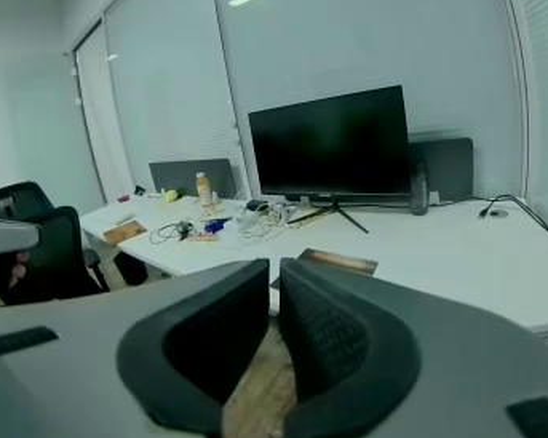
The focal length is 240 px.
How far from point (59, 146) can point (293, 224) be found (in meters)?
2.760

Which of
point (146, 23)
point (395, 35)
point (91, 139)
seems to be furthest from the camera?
point (91, 139)

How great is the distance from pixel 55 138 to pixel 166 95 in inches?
73.16

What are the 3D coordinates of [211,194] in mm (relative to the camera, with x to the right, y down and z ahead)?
(-346, -129, 1324)

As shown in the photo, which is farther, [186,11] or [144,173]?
[144,173]

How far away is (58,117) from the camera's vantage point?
6.487ft

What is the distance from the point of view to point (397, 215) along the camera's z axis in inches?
33.81

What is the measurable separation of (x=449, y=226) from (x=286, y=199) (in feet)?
2.282

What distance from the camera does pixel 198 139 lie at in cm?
131.8

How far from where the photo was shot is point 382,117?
66.3 cm

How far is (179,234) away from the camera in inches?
41.56

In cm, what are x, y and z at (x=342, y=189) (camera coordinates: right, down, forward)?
(24.5, -9.9, 84.4)

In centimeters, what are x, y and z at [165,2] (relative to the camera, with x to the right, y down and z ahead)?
(-70.1, -127.9, 101.8)

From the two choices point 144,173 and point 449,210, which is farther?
point 144,173

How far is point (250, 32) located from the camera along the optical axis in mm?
892

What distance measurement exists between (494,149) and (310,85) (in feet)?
2.530

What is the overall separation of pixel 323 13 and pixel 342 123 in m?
0.491

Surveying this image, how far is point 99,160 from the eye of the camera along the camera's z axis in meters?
2.244

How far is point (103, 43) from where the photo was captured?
4.941 feet

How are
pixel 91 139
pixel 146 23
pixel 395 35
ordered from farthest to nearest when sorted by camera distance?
pixel 91 139
pixel 146 23
pixel 395 35

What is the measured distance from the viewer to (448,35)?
1.852 ft

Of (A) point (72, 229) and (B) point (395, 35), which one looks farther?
(A) point (72, 229)

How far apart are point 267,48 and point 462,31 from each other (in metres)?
0.805
